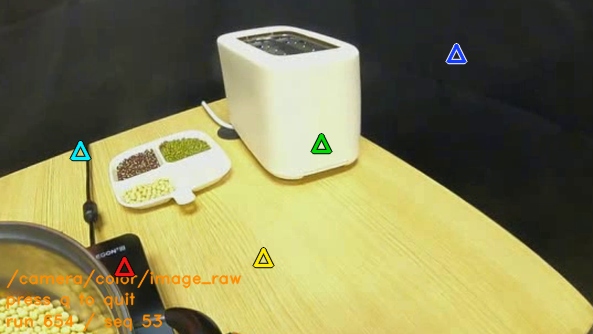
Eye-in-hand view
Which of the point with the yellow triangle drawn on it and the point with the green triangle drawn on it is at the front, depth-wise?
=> The point with the yellow triangle drawn on it is closer to the camera.
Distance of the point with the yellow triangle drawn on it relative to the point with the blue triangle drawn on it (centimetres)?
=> ~62.8 centimetres
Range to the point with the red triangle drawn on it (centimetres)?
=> Estimated at 24.4 centimetres.
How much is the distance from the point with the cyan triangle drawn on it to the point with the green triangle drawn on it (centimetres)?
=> About 42.0 centimetres, straight-line.
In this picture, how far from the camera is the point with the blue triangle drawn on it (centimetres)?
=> Looks like 65.8 centimetres.
